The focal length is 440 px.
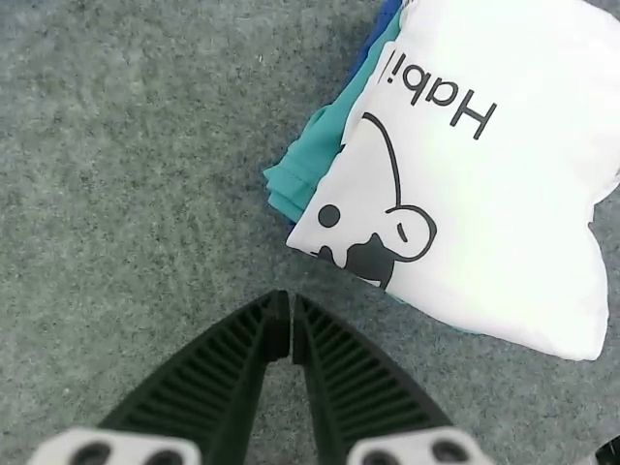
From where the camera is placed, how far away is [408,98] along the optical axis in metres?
0.209

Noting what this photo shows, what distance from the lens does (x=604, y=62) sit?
0.210 m

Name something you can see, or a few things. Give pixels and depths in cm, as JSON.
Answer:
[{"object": "white shirt", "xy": [485, 175], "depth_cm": 20.4}, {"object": "teal shirt", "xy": [310, 164], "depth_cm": 21.6}, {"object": "blue shirt", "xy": [383, 24], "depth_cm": 24.3}]

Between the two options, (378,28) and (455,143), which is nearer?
(455,143)

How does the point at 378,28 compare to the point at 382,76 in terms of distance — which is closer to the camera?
the point at 382,76

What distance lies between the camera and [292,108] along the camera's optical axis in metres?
0.260

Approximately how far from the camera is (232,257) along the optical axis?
246 mm

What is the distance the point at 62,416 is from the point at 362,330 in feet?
0.529

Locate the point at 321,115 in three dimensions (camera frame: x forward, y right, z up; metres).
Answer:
(0.226, 0.001, 0.061)

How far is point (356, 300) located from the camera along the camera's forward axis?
256 mm

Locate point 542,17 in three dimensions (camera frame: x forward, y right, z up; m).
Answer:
(0.206, 0.105, 0.101)

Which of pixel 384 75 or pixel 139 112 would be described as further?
pixel 139 112

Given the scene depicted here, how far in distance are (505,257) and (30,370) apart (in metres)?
0.237

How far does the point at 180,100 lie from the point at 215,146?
32 mm

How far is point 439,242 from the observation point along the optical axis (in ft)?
0.638

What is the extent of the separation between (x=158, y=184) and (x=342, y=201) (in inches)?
4.28

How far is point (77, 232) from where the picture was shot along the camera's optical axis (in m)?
0.232

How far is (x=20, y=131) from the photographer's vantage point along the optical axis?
23.0 cm
